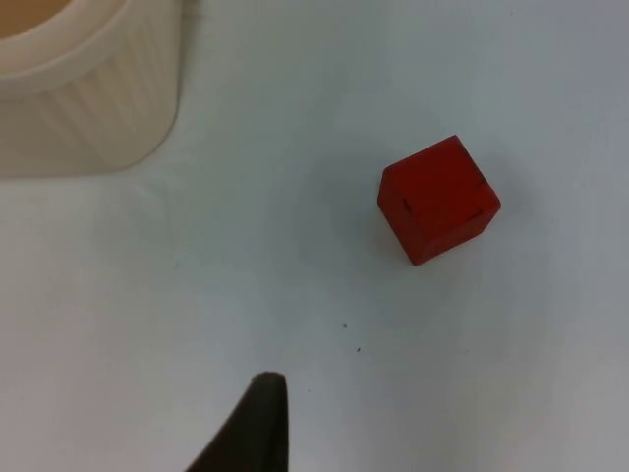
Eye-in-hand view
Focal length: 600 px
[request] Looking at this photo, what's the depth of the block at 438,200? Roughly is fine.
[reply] From where the picture was taken, the block at 438,200 is about 34 centimeters away.
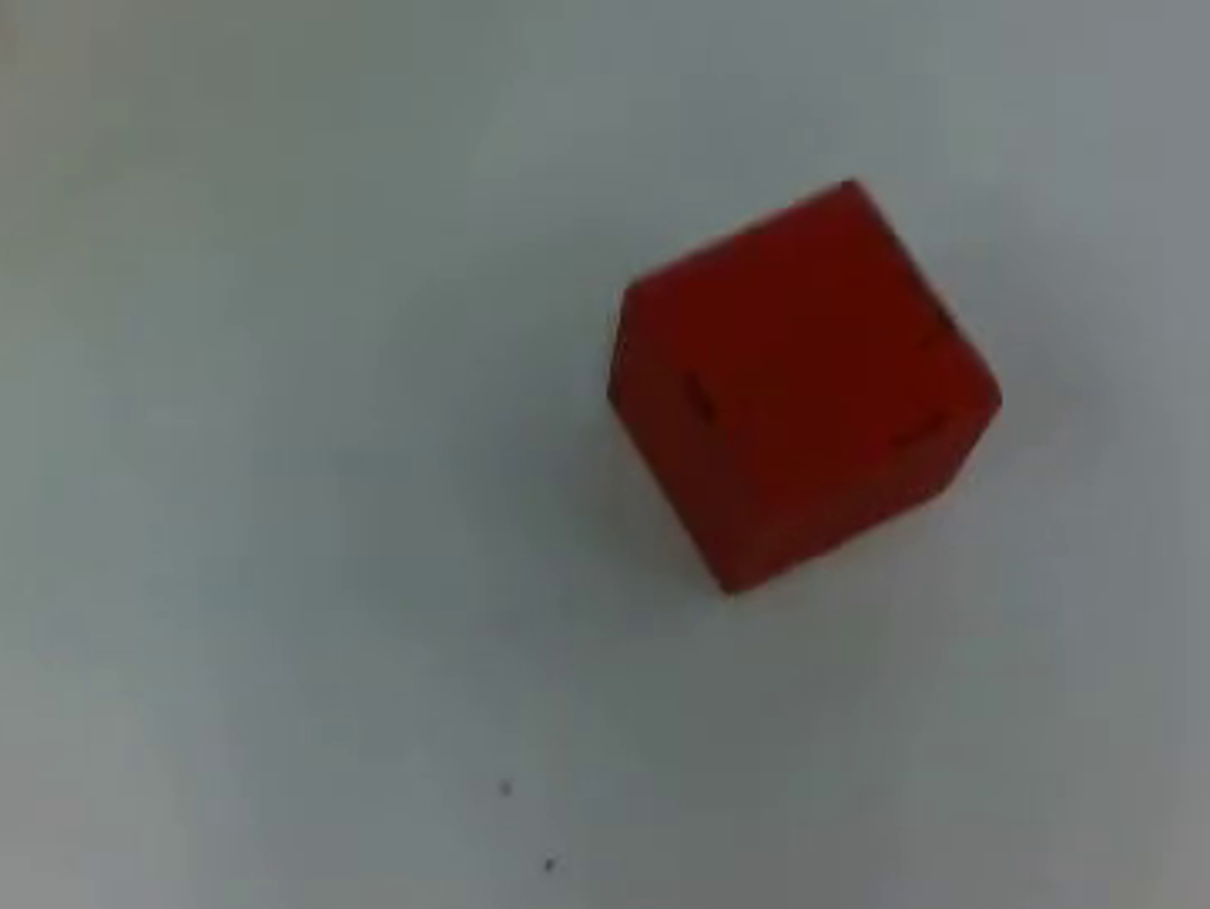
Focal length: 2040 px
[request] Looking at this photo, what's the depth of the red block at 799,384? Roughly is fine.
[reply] From where the picture was taken, the red block at 799,384 is about 36 centimeters away.
